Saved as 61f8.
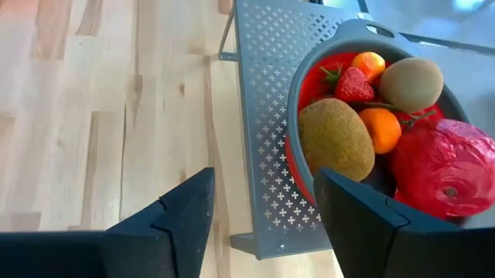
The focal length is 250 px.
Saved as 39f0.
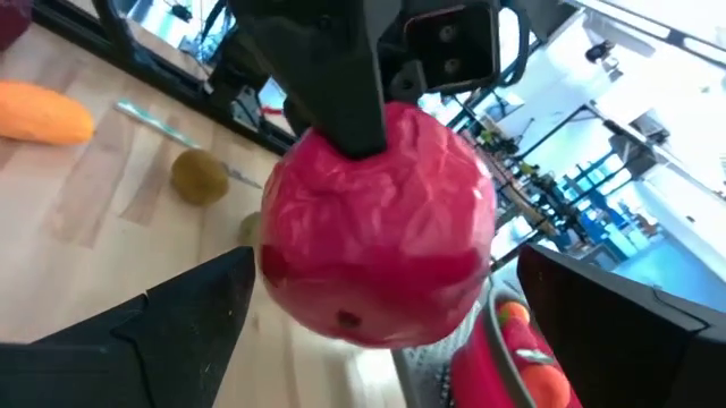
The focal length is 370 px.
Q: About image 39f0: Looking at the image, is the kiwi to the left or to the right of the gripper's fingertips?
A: Left
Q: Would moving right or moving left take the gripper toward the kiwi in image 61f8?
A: Right
